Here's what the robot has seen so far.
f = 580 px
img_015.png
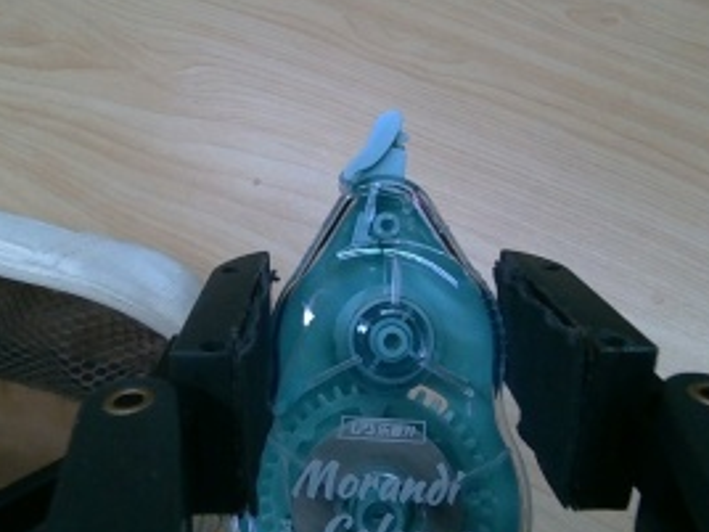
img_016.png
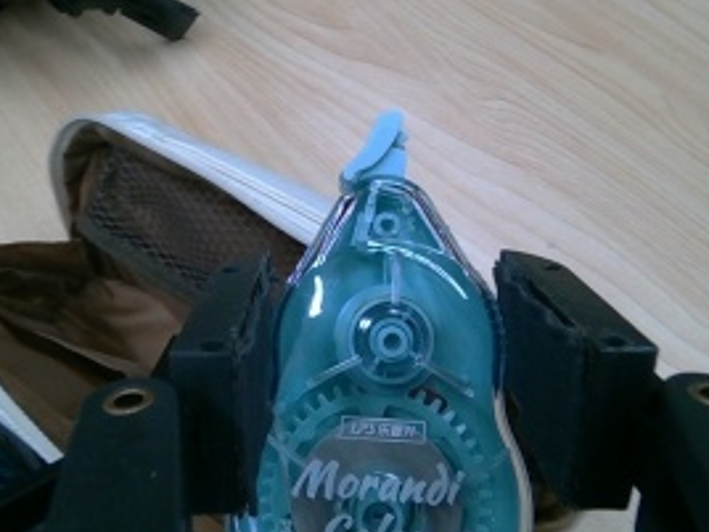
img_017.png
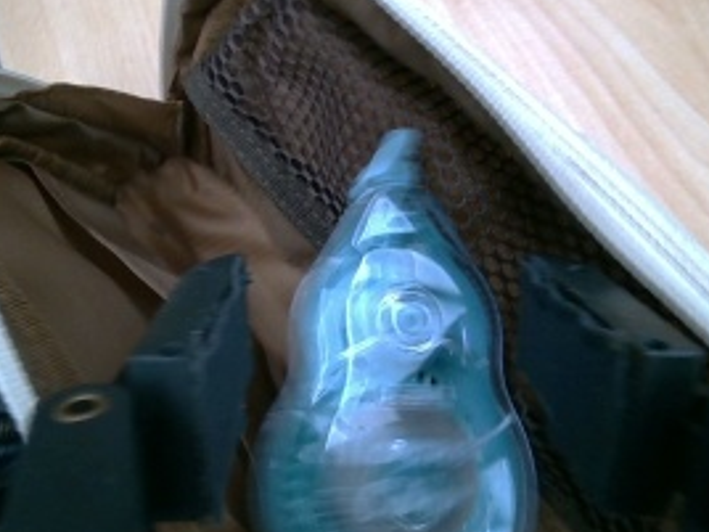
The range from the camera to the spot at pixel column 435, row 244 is 12.1 cm.
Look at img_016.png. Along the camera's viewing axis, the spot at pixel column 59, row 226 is 29.2 cm out.
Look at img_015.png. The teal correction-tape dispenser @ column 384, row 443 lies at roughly 7.7 cm from the camera.
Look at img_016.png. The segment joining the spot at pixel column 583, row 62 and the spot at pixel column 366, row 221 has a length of 30.7 cm.
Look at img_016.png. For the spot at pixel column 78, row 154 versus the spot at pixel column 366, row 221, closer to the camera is the spot at pixel column 366, row 221.
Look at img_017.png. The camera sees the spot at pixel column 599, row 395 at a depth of 7.6 cm.
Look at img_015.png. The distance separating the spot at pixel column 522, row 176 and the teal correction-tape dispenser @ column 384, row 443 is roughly 22.7 cm.
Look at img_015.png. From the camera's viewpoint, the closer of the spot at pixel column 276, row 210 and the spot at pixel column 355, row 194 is the spot at pixel column 355, row 194.
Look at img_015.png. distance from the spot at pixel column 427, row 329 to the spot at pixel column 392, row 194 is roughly 2.1 cm
